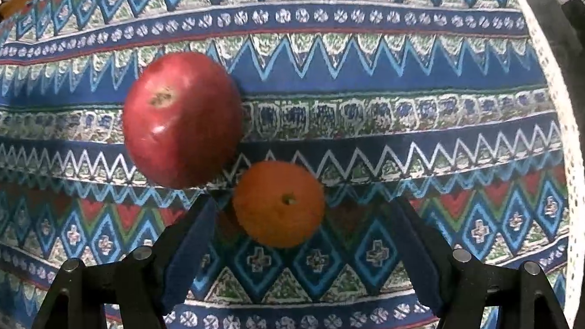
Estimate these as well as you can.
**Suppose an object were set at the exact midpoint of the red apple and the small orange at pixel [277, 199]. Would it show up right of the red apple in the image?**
Yes

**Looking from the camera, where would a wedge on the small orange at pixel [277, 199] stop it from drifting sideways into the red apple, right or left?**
Left

